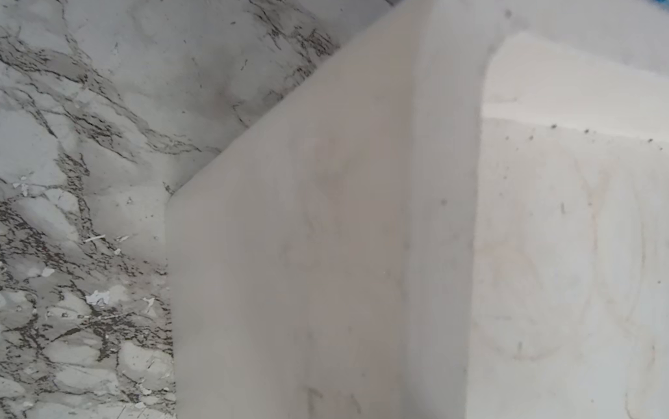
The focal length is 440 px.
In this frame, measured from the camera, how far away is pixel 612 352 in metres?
0.14

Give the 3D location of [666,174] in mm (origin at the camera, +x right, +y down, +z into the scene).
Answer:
(129, -12, 159)

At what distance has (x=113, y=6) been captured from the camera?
306 millimetres

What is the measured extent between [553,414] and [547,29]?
108mm

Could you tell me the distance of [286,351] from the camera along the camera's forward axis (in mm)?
108

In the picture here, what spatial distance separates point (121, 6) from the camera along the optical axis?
1.011 ft

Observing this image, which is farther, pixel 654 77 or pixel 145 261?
pixel 145 261

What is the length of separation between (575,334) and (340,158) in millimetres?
102

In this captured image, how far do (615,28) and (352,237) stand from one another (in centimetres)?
6.9

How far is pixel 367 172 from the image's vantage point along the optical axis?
0.08 m

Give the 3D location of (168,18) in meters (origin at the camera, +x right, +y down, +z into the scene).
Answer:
(-0.111, -0.120, 0.321)

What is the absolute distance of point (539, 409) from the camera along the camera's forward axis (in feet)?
0.41

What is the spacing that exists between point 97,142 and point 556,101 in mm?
275

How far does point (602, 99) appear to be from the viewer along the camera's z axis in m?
0.11

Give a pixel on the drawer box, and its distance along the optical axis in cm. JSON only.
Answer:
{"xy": [623, 286], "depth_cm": 14.5}

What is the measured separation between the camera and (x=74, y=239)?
0.935ft

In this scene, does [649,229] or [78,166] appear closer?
[649,229]

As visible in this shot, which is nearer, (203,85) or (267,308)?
(267,308)
